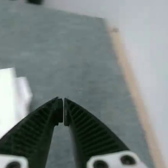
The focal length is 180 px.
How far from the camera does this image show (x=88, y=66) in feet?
1.40

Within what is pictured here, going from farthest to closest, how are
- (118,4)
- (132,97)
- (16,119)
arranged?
(118,4) > (132,97) > (16,119)

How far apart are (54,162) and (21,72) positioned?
180 mm

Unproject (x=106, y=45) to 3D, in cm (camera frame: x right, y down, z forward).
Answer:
(6.0, -10.6, 48.0)

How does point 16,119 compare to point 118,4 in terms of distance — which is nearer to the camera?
point 16,119

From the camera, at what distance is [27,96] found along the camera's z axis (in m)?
0.32

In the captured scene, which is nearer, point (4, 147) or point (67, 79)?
point (4, 147)

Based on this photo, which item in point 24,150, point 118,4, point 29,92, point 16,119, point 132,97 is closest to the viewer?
point 24,150

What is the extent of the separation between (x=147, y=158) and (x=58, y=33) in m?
0.35

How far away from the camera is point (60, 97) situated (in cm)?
36.4

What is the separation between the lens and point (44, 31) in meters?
0.40

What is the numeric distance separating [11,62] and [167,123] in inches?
14.22

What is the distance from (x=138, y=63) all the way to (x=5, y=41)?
12.87 inches

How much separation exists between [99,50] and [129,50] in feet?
0.30

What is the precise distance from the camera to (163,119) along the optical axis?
41.8 centimetres

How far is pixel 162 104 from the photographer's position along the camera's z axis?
416mm

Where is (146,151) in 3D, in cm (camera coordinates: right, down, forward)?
(14.2, 15.2, 41.5)

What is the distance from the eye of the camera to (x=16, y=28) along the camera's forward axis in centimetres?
37.2

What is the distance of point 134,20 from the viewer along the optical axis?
0.47 meters

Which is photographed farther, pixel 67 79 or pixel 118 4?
pixel 118 4

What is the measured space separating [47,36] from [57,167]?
0.28 meters

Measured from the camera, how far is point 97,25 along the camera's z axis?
0.49 m

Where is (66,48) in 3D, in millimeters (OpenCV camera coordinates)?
(-42, -83, 414)
